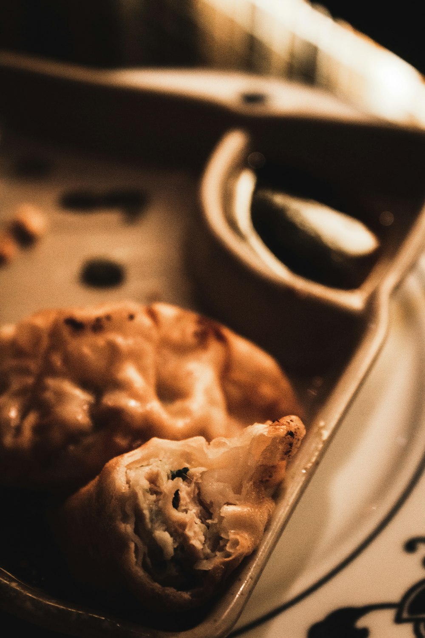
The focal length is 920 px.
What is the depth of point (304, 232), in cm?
26.8
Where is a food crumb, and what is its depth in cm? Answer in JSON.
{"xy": [27, 224], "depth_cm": 29.5}
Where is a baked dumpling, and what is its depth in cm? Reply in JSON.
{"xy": [177, 514], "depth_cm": 18.4}
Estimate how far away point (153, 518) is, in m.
0.185
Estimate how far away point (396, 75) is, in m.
0.362
